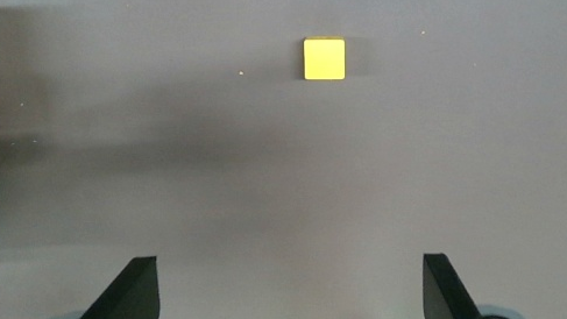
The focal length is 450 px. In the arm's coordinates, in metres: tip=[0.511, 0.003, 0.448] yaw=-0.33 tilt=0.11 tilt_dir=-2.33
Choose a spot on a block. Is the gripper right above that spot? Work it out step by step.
Block: pixel (324, 58)
Going straight down, the gripper lands at: (323, 77)
Offset right in the image ≈ 0.002 m
Offset up in the image ≈ 0.024 m
Image right, in the arm's axes = (cos(yaw), sin(yaw)) = (cos(-0.33), sin(-0.33)) = (0.946, -0.324)
Image up, in the arm's axes = (-sin(yaw), cos(yaw)) = (0.324, 0.946)
Move = offset right × image right + offset up × image up = 0.002 × (0.946, -0.324) + 0.024 × (0.324, 0.946) = (0.010, 0.022) m
Goal = tip + move = (0.511, 0.003) + (0.010, 0.022) = (0.521, 0.025) m
Length of the move = √(0.010² + 0.022²) = 0.024 m
Lined up (within 0.02 m)? 0.024 ≥ 0.02, so no
